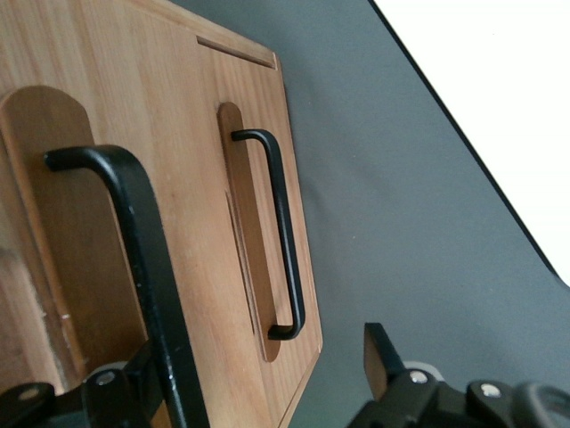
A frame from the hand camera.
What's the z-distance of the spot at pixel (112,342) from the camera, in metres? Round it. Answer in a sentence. The distance between the lens and the spot at pixel (112,342) is 0.14 metres.
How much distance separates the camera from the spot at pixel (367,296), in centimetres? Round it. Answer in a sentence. The spot at pixel (367,296) appears at a camera distance of 40 centimetres.
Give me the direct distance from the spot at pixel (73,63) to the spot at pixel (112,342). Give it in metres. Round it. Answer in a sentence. The spot at pixel (112,342) lies at a distance from the spot at pixel (73,63) of about 0.11 metres.
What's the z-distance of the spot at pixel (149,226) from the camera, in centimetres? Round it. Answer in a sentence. Looking through the camera, the spot at pixel (149,226) is about 11 centimetres away.
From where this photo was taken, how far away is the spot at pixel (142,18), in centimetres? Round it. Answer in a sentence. From the lens, the spot at pixel (142,18) is about 18 centimetres away.
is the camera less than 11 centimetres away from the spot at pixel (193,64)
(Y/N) N.
